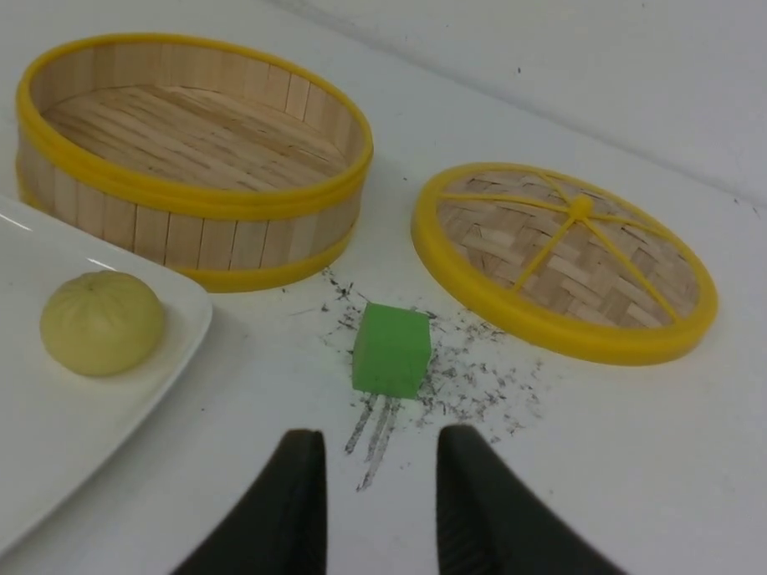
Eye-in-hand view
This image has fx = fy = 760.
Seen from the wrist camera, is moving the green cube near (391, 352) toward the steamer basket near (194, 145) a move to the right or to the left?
Left.

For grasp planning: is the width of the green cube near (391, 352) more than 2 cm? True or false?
True.

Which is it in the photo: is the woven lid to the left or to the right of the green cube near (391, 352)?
Right.

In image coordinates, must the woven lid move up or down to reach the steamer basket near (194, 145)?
Up.

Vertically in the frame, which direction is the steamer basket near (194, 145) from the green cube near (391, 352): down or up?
Up.

